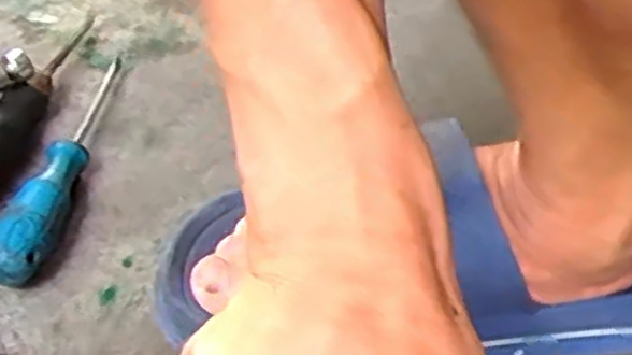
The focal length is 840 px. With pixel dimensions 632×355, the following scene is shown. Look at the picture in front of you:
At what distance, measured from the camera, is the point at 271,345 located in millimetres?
227

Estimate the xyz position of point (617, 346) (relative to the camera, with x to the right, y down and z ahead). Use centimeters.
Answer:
(14.4, 8.1, 40.2)

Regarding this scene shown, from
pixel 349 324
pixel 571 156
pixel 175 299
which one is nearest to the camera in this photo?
pixel 349 324

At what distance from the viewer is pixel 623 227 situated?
34.6 centimetres

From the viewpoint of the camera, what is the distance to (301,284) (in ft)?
0.764

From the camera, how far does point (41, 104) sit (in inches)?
19.26

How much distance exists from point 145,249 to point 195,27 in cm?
22.0

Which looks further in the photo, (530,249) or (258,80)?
(530,249)

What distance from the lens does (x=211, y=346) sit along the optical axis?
9.11 inches

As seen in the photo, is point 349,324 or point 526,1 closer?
point 349,324

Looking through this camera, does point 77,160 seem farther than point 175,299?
Yes

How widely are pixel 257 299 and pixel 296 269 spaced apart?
0.015 meters

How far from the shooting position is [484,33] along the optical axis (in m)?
0.287

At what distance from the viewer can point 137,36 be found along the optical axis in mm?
578

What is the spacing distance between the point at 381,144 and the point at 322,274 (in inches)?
1.59

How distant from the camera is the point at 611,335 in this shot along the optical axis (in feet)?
1.312

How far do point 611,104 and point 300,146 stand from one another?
0.120 metres

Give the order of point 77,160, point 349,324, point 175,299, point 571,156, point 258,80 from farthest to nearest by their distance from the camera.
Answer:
1. point 77,160
2. point 175,299
3. point 571,156
4. point 258,80
5. point 349,324

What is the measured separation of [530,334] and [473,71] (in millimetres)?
246

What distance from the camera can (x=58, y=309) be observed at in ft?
1.281

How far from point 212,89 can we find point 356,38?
1.007ft

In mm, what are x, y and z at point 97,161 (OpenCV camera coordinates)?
(-124, -9, 469)

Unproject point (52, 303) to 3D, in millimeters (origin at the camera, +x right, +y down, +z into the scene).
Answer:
(-125, 60, 392)
